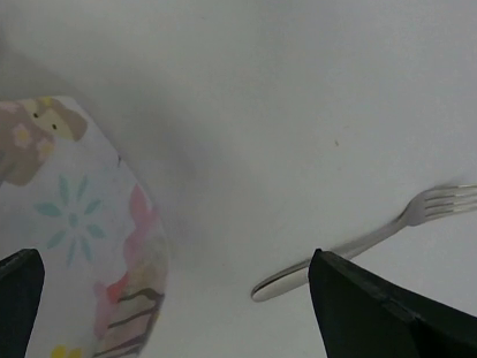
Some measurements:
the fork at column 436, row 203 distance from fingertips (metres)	0.276
